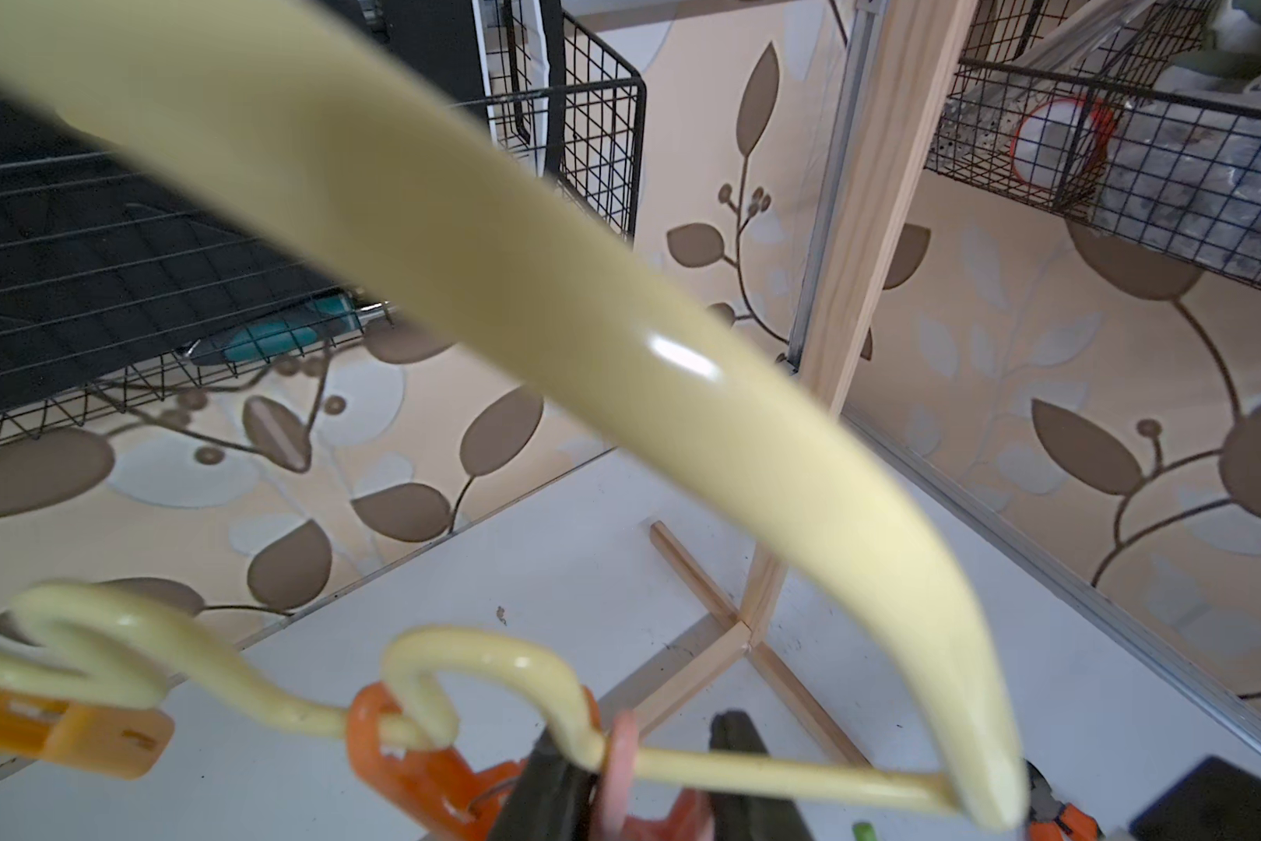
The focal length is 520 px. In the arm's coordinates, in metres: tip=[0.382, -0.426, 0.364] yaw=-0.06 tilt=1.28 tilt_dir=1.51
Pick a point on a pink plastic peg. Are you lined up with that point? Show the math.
Pink plastic peg: pixel (623, 753)
Going straight down, the gripper lands at: (650, 738)
Gap right in the picture ≈ -0.005 m
Gap up in the picture ≈ -0.007 m
Picture right, in the arm's axes = (cos(yaw), sin(yaw)) = (cos(-0.06), sin(-0.06)) = (0.998, -0.060)
Picture up, in the arm's axes = (-sin(yaw), cos(yaw)) = (0.060, 0.998)
Move = gap right * picture right + gap up * picture up = -0.005 * (0.998, -0.060) + (-0.007) * (0.060, 0.998) = (-0.005, -0.007) m
Target = tip + move = (0.382, -0.426) + (-0.005, -0.007) = (0.377, -0.433) m
Length of the move = sqrt((-0.005)^2 + (-0.007)^2) = 0.009 m
Lined up (within 0.02 m)? 0.009 < 0.02, so yes
